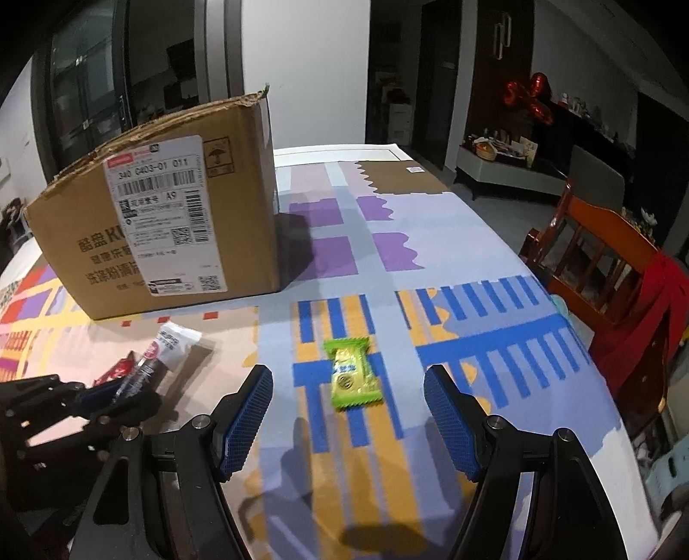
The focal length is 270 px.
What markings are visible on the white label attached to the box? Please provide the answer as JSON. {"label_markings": ["barcodes", "QR codes", "printed text and numbers"]}
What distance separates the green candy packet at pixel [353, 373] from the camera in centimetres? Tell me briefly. The depth is 15.8 cm.
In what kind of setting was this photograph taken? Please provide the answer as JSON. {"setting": "indoor room"}
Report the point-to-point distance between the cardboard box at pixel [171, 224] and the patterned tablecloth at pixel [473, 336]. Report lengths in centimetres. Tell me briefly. That's roughly 23.8 cm.
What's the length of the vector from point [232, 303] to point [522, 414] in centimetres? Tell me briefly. I get 24.5 cm.
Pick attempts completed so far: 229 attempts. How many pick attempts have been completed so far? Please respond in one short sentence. A total of 229 pick attempts have been completed so far.
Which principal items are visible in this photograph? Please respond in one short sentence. The photograph shows a box, a small packet, a tube-like item, a table, a wooden chair, a red cloth and parts of a gripper.
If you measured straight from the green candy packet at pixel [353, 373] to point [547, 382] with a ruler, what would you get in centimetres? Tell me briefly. It comes to 15.6 cm.
